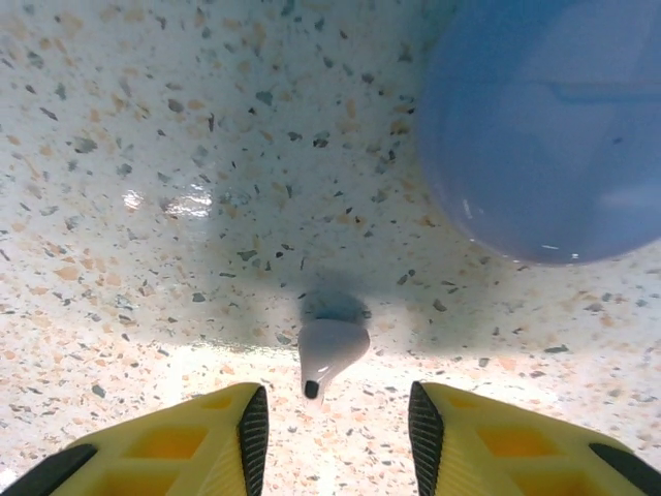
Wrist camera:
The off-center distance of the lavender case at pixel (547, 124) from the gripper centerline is 2.8 cm to the right.
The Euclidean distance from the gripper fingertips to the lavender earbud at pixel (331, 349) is 1.3 cm.
